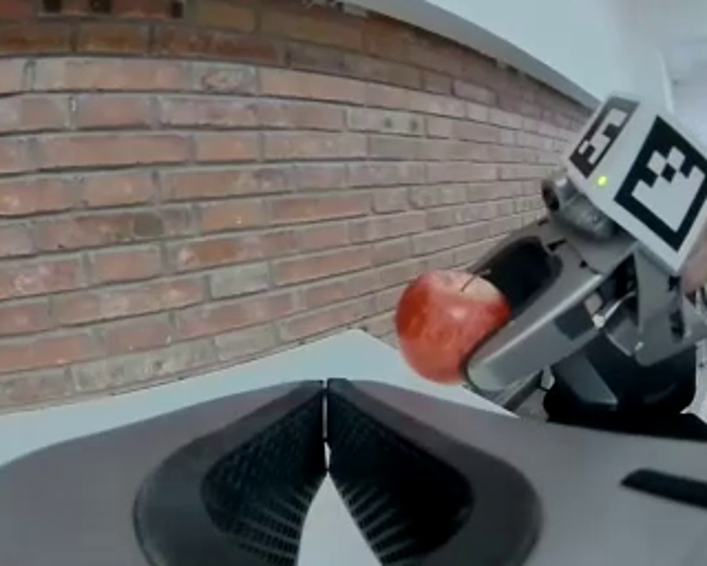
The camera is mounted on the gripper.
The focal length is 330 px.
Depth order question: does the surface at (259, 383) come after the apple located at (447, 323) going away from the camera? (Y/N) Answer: Y
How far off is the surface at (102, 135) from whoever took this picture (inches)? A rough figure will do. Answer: Estimated at 15 inches.
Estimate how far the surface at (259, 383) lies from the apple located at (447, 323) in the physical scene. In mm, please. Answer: My estimate is 452 millimetres.
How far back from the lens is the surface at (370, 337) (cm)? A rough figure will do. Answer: Maybe 74 centimetres.
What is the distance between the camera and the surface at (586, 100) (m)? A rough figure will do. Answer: Somewhere near 1.28 metres.
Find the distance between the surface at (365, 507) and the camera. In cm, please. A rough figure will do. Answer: Roughly 10 centimetres from the viewpoint.
